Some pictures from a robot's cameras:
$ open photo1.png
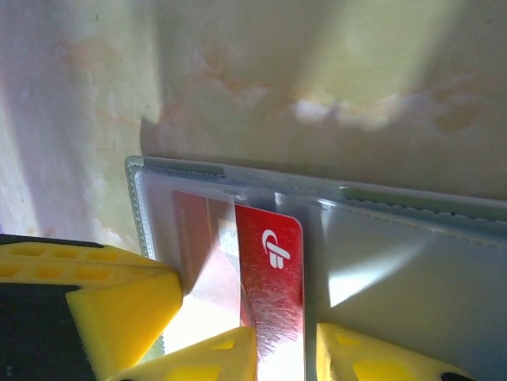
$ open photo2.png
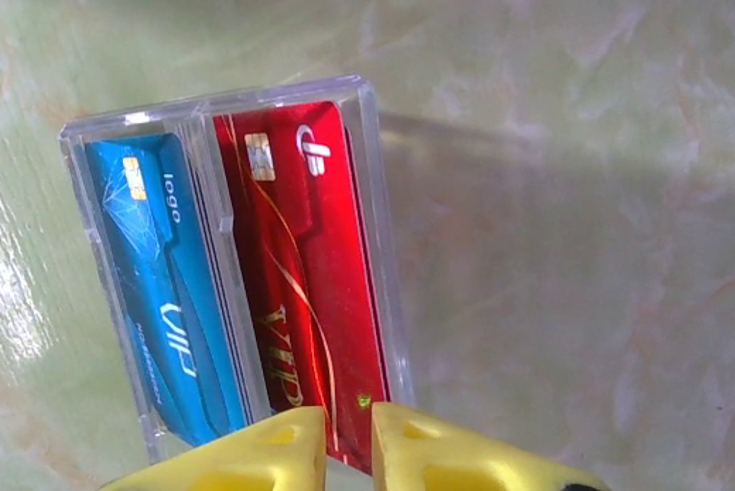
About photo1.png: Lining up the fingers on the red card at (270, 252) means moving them 0.4 centimeters left and 2.4 centimeters up.
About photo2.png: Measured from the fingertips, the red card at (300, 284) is 4.1 centimeters away.
